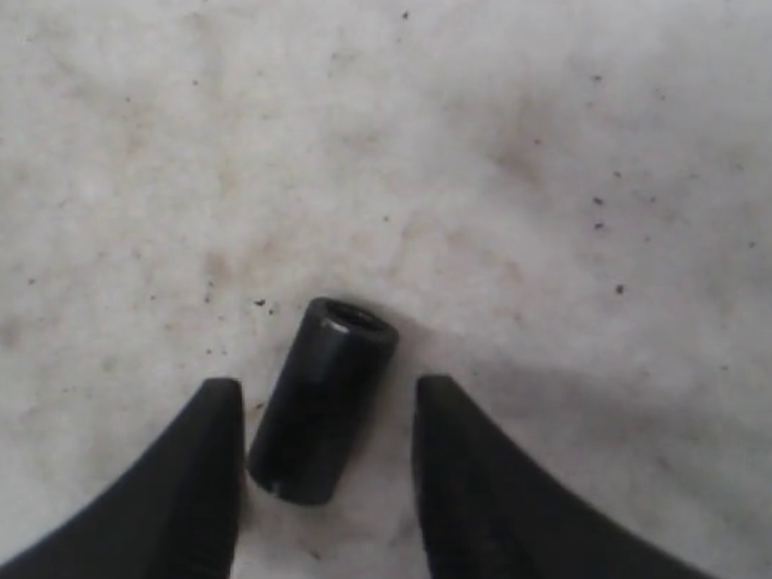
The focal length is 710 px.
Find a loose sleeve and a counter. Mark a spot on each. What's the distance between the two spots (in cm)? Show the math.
Loose sleeve: pixel (322, 424), depth ≈ 12.7 cm
Counter: pixel (517, 89), depth ≈ 13.0 cm
Gap across the image ≈ 7.0 cm
Depth gap = 13.0 − 12.7 = 0.3 cm
Distance = √(gap across the image² + depth gap²) = √(7.0² + 0.3²) = 7.0 cm
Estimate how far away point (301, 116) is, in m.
0.136
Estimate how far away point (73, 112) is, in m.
0.143
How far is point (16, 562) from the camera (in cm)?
6.7
